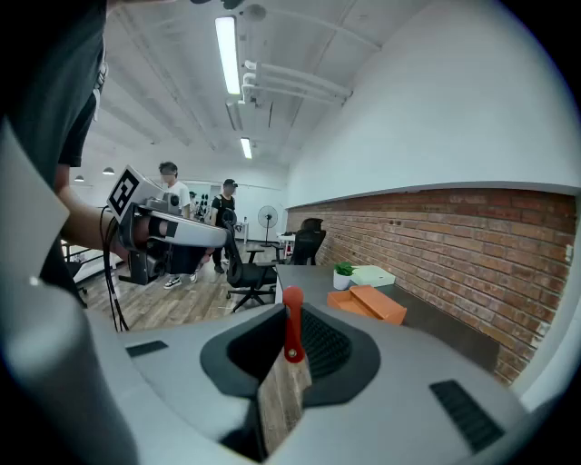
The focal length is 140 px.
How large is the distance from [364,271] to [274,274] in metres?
0.910

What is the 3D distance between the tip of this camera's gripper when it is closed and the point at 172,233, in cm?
15.2

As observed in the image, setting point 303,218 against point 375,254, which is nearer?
point 375,254

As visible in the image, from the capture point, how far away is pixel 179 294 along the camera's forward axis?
1464 millimetres

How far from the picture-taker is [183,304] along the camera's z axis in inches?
51.92

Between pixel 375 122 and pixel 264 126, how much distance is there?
2.852m

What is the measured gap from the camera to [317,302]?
61.7cm

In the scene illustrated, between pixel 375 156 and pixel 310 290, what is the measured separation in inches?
46.77

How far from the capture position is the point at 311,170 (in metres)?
2.575

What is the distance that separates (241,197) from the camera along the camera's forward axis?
192.52 inches

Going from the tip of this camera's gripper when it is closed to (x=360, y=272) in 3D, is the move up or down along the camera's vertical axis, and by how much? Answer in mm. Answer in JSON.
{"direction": "down", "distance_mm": 221}

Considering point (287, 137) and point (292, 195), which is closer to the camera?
point (287, 137)

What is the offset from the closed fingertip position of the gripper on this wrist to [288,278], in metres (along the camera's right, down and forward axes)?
(-0.010, 0.229, 0.757)

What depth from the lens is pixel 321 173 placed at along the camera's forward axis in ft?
6.866

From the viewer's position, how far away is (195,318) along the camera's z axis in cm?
117.3

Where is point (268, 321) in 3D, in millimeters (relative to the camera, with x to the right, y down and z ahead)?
(-14, 54, 77)

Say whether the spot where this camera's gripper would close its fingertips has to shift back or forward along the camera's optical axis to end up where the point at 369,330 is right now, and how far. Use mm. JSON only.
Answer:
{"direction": "back", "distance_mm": 51}

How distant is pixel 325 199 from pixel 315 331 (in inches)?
77.73

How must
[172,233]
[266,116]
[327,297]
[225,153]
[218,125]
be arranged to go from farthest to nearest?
[225,153], [218,125], [266,116], [327,297], [172,233]

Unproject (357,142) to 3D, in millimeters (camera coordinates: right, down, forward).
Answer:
(704, -987, 1210)

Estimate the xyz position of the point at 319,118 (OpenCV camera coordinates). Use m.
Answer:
(0.584, -2.414, 2.308)

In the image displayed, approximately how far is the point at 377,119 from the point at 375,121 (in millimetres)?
26

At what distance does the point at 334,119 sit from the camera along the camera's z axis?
169.7 centimetres

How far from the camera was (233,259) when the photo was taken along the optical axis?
4.535 ft

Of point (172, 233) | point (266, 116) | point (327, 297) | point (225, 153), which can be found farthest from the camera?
point (225, 153)

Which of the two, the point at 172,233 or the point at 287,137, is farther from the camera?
the point at 287,137

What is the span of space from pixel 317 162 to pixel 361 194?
4.783ft
